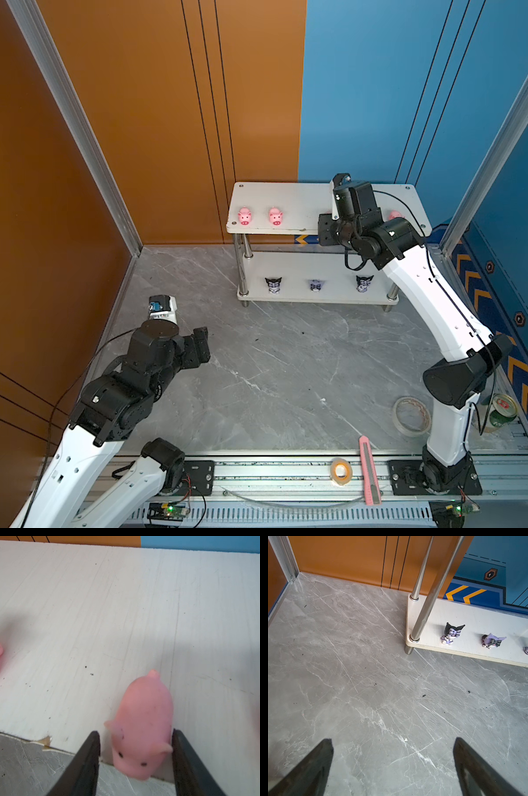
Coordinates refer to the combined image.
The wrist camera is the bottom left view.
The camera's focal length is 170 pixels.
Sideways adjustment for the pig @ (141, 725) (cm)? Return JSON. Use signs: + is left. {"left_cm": -0.4}
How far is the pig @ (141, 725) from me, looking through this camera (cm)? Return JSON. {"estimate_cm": 8.2}
